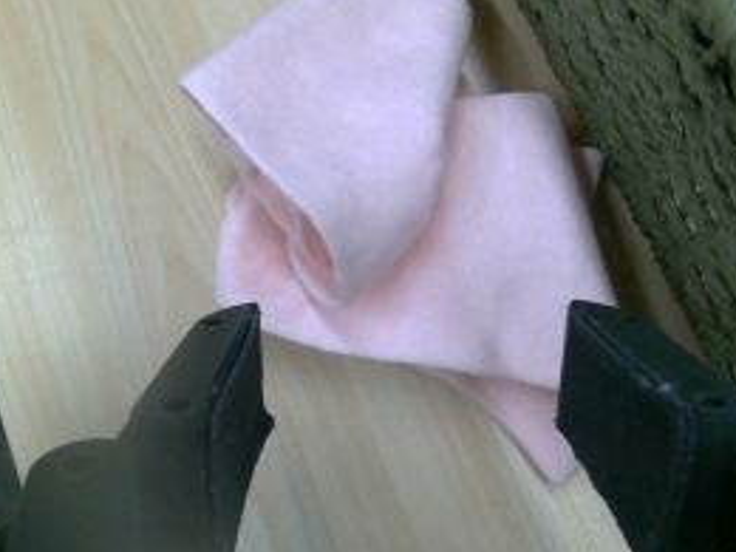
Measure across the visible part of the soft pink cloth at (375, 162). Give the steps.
Real size ≈ 11.6 cm
Endpoints: (196, 68), (607, 285)
Size in the image = sqrt((607 - 196)^2 + (285 - 68)^2) = 465 px
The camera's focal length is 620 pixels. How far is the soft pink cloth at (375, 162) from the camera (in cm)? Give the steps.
Depth = focal length * real size / size in the image = 620 * 11.6 / 465 = 15.5 cm
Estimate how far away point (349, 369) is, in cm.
18.4
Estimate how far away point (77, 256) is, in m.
0.201
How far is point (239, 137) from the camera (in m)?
0.147
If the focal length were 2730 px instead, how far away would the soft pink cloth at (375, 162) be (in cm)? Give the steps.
Depth = focal length * real size / size in the image = 2730 * 11.6 / 465 = 68.1 cm
